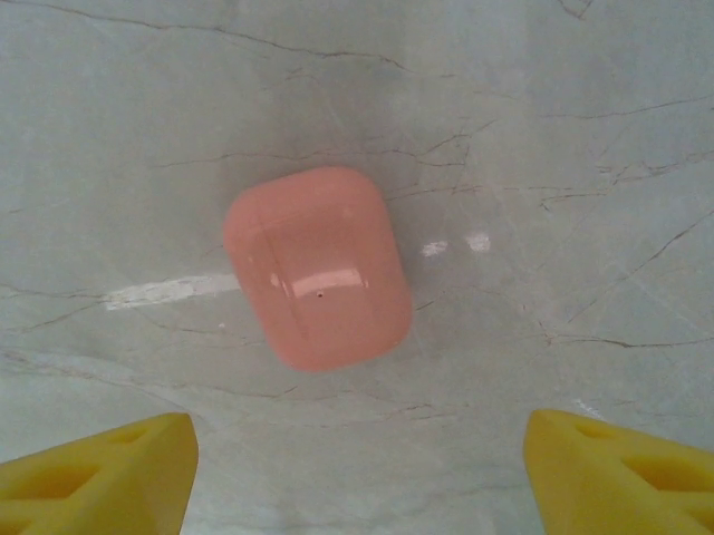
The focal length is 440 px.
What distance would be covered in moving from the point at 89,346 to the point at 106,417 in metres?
0.033

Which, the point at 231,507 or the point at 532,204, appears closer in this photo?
the point at 532,204

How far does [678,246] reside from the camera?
13.5 cm

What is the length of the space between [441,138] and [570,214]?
4.6 centimetres

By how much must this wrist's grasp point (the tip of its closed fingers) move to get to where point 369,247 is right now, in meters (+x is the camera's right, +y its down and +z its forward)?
(0.003, -0.041, 0.027)

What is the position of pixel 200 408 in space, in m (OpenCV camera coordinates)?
(-0.056, 0.052, 0.162)

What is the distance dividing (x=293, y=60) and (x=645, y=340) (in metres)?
0.146

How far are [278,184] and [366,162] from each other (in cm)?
2.5

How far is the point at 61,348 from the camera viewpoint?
0.149 m

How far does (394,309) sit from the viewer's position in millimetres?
128

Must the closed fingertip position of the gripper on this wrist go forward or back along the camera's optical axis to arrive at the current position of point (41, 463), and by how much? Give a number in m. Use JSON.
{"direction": "back", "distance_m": 0.023}

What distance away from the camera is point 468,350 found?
15.2cm

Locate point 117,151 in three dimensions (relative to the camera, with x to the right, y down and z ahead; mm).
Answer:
(-64, -32, 119)

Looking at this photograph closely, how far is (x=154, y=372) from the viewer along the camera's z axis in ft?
0.506

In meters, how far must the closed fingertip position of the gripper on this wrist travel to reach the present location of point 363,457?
0.093

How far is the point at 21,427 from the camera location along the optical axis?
165 millimetres

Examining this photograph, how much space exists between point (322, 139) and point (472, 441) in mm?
130

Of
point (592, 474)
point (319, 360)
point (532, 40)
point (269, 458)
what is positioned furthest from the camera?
point (269, 458)

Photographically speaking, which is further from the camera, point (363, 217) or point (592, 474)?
point (363, 217)

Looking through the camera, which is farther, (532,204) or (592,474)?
(532,204)

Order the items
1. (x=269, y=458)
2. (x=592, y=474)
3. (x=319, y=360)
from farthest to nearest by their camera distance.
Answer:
(x=269, y=458)
(x=319, y=360)
(x=592, y=474)

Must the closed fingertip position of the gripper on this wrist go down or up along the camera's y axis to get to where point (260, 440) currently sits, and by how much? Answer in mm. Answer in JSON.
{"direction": "down", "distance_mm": 32}

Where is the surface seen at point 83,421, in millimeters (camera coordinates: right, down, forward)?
(-102, 58, 165)

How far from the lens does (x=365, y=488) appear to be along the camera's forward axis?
0.606 feet

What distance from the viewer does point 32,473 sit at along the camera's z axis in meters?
0.068

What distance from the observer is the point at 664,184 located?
0.413 feet

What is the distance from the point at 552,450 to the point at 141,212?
0.120m
